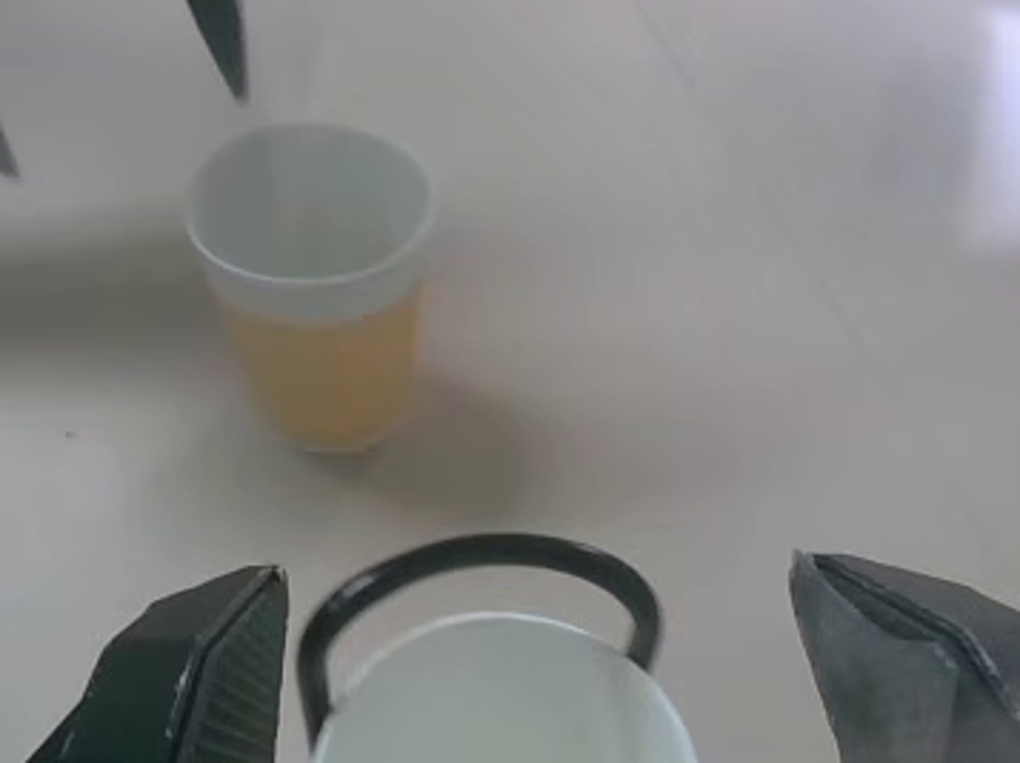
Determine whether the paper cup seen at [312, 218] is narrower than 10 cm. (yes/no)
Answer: yes
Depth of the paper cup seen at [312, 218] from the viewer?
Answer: 34.8 cm
